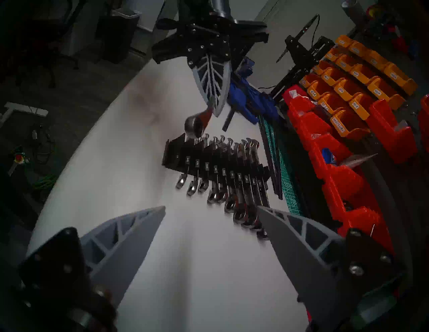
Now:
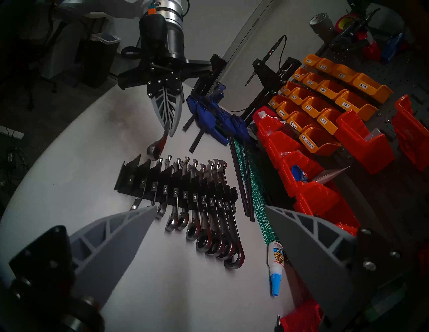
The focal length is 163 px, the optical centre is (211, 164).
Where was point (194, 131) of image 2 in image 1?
[226, 109]
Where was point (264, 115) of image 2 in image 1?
[295, 94]
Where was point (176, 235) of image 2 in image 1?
[216, 207]
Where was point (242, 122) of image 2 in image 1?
[271, 100]
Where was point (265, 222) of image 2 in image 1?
[292, 201]
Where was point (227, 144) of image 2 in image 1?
[256, 123]
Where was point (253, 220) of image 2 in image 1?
[281, 198]
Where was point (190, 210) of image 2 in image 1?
[228, 186]
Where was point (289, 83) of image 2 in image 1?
[321, 62]
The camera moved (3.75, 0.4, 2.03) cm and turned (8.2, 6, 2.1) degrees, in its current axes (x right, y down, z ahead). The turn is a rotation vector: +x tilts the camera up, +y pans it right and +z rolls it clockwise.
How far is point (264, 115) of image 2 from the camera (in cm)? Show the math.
In image 1: (295, 94)
Lens distortion: too large to triangulate
Depth by eye ≈ 62.2 cm
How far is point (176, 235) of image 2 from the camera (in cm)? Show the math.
In image 1: (216, 207)
Lens distortion: small
With the camera's turn undone = (216, 207) rotated by (-8.2, -6, -2.1) degrees = (201, 233)
Disparity in x = 201 − 176 = 25 px
Pixels from centre = 201 − 211 = -10 px
Depth = (focal length × move right − pixels from centre × move ahead) / disparity = (163 × 3.75 − (-10) × 2.03) / 25 = (611.25 − (-20.3)) / 25 = 631.55 / 25 = 25.3 cm
